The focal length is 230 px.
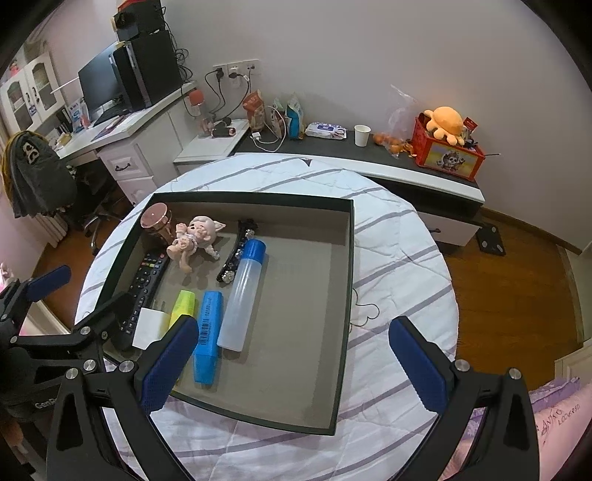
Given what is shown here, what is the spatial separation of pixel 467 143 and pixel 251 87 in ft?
3.473

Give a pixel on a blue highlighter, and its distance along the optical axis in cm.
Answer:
[208, 335], 21.1 cm

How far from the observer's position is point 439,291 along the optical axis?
0.234 meters

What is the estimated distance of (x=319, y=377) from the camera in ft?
0.648

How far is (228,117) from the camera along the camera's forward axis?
104.1cm

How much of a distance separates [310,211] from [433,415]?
0.275m

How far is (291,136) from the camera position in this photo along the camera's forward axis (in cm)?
95.5

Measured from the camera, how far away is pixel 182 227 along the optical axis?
10.04 inches

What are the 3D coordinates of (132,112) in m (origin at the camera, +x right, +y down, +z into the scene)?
(-0.758, -0.668, 0.725)

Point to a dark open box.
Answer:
(346, 296)

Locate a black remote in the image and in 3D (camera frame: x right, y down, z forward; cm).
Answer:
[144, 285], at (-19.0, 4.1, 24.9)

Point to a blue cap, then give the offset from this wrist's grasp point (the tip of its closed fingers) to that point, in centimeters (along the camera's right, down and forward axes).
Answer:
(254,249), offset (-4.4, -4.1, 12.5)

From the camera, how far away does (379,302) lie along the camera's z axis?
0.771 feet

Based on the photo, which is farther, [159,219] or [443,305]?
[159,219]

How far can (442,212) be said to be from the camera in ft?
2.789

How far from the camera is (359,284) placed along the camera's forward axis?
0.815 ft

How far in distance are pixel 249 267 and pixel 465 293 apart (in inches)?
46.42

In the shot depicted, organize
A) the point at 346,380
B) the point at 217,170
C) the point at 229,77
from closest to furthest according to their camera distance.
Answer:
the point at 346,380
the point at 217,170
the point at 229,77

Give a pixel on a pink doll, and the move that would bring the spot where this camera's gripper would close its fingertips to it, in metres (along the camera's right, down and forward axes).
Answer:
(192, 241), offset (-0.115, -0.051, 0.116)

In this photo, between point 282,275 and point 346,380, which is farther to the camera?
point 282,275

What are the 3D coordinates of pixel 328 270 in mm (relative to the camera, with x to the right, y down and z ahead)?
(41, 19, 260)

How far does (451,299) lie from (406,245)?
94mm

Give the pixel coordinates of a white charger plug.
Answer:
(148, 328)
